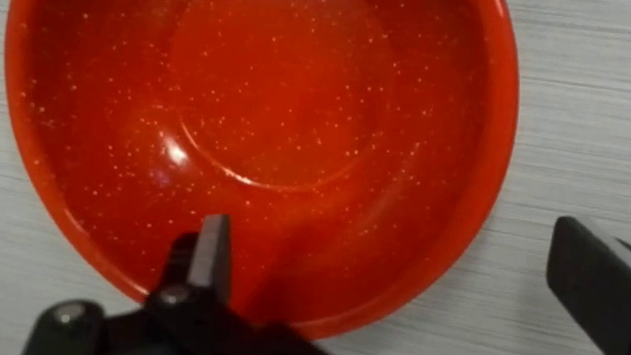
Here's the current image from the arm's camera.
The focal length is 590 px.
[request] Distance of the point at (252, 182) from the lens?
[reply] 0.24 m.
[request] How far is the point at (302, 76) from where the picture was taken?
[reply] 0.22 m.
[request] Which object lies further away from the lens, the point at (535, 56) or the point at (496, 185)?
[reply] The point at (535, 56).
